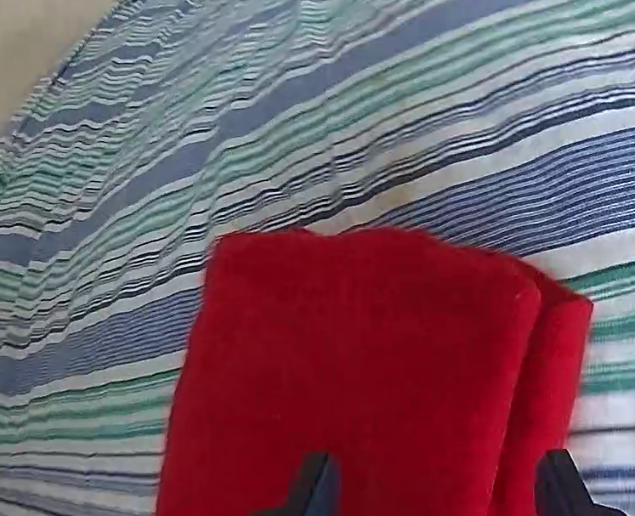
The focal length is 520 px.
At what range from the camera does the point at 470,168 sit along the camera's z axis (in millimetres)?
230

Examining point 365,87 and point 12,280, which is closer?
point 365,87

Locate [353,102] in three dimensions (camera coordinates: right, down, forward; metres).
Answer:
(0.020, -0.103, 0.336)

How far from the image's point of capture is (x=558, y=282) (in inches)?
6.89

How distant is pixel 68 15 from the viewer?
1.182m

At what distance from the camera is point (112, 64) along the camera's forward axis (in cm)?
101.0

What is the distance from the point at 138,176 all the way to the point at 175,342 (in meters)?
0.323

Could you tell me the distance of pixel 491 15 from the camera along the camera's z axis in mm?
286

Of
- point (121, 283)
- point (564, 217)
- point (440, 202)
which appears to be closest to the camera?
point (564, 217)

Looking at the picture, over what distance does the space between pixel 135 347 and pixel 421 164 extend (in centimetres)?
24.9

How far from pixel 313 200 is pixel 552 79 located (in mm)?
149

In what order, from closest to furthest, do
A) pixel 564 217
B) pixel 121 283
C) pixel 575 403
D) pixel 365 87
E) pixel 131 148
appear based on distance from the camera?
pixel 575 403 → pixel 564 217 → pixel 365 87 → pixel 121 283 → pixel 131 148

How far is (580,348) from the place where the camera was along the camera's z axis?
0.493 feet

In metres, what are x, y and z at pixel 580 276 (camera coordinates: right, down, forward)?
(0.093, 0.005, 0.170)

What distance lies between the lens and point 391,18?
1.247ft

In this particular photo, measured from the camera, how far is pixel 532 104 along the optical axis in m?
0.223

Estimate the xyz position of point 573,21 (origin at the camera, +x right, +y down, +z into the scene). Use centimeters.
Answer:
(12.5, -12.9, 23.1)

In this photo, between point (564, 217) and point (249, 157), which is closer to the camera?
point (564, 217)

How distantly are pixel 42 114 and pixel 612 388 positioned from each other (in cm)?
111.8

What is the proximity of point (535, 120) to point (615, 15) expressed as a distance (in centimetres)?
7.9

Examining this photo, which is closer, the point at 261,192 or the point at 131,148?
the point at 261,192

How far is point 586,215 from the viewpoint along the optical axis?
179 millimetres

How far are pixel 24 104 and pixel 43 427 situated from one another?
0.854 meters
